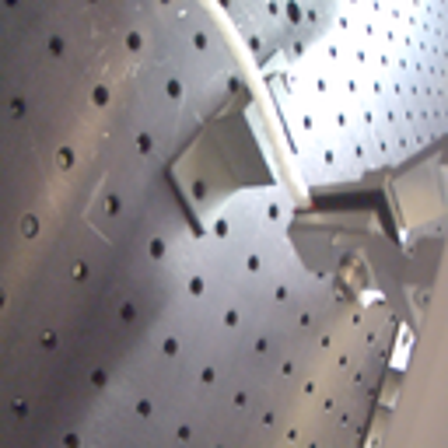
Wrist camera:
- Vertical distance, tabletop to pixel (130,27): 0 inches
